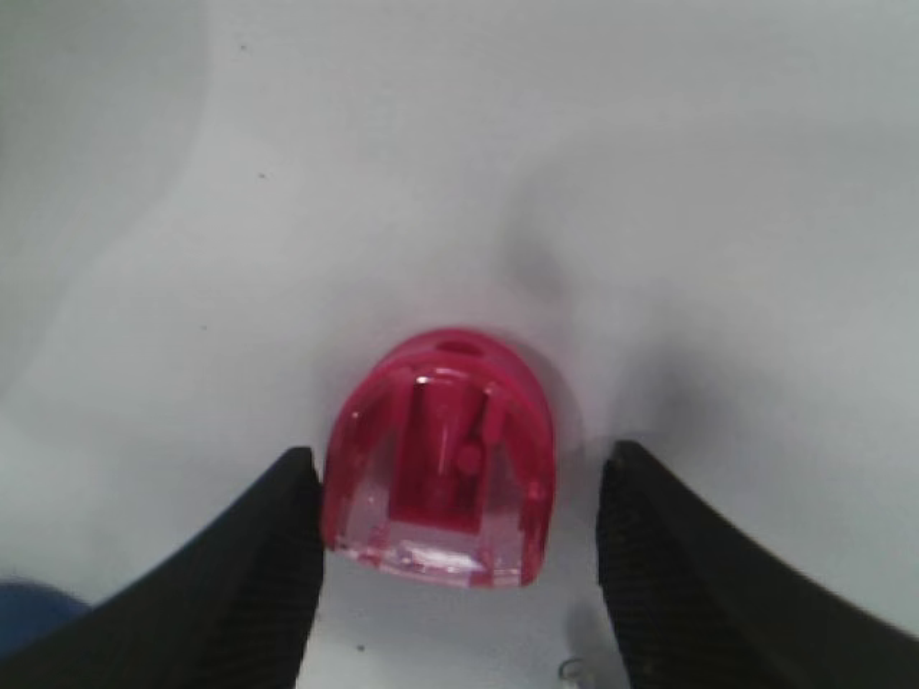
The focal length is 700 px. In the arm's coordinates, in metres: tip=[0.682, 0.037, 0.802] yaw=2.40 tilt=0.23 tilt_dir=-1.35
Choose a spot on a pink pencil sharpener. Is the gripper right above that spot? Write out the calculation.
Pink pencil sharpener: pixel (435, 457)
Going straight down, the gripper lands at: (455, 464)
Gap right in the image ≈ -0.002 m
Gap up in the image ≈ 0.006 m
Image right, in the arm's axes = (cos(yaw), sin(yaw)) = (cos(2.40), sin(2.40)) = (-0.737, 0.675)
Image up, in the arm's axes = (-sin(yaw), cos(yaw)) = (-0.675, -0.737)
Move = gap right × image right + gap up × image up = -0.002 × (-0.737, 0.675) + 0.006 × (-0.675, -0.737) = (-0.003, -0.006) m
Target = tip + move = (0.682, 0.037) + (-0.003, -0.006) = (0.679, 0.031) m
Length of the move = √((-0.003)² + (-0.006)²) = 0.007 m
Lined up (within 0.02 m)? 0.007 < 0.02, so yes
